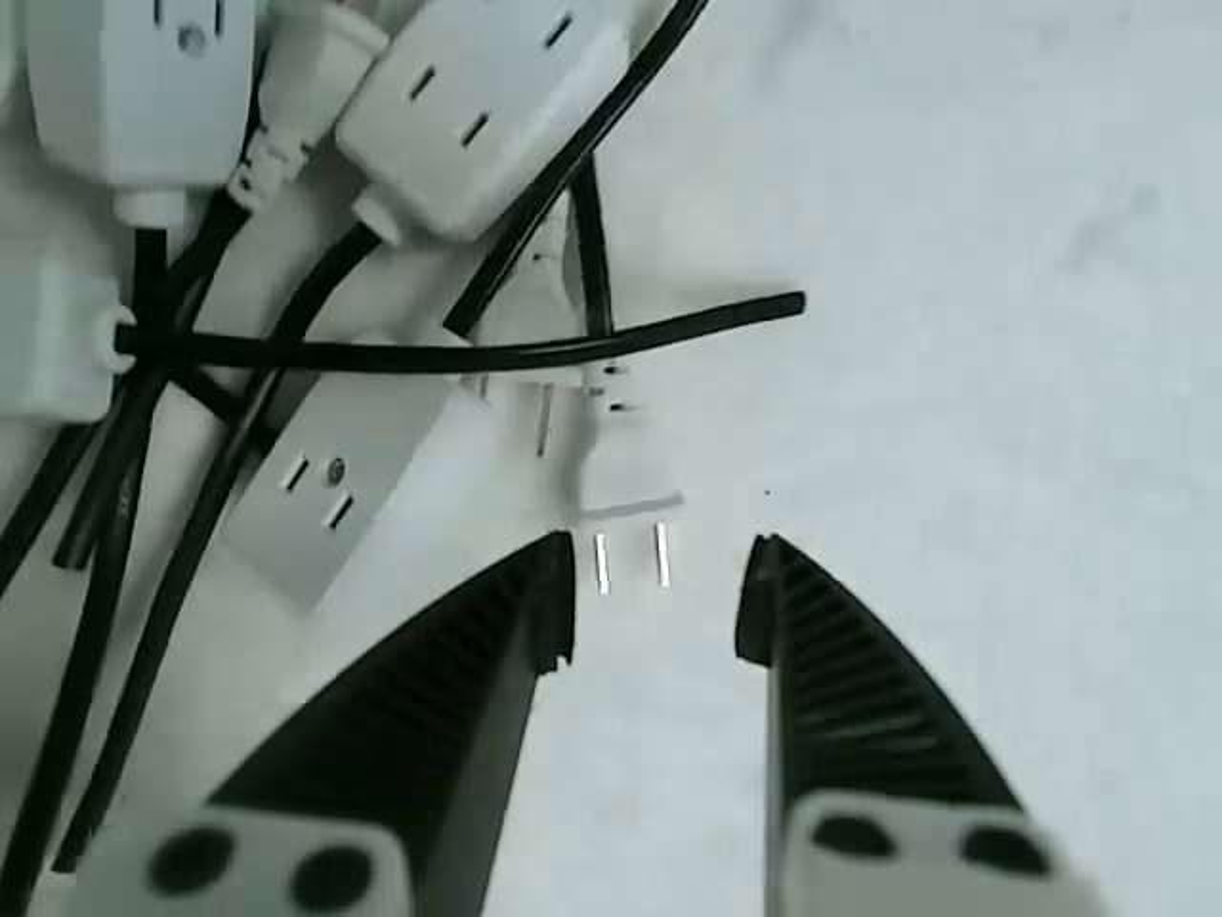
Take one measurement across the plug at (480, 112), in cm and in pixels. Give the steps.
Actual size ~ 3.3 cm
Edges: (395, 39), (543, 166)
Apparent size = sqrt((543 - 395)**2 + (166 - 39)**2) = 195 px
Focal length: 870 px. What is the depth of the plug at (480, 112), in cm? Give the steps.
Distance from the camera = focal length * actual size / apparent size = 870 * 3.3 / 195 = 14.7 cm
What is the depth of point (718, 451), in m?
0.183
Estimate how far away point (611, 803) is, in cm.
19.1
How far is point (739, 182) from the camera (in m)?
0.176
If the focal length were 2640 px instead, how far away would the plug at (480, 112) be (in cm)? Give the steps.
Distance from the camera = focal length * actual size / apparent size = 2640 * 3.3 / 195 = 44.7 cm
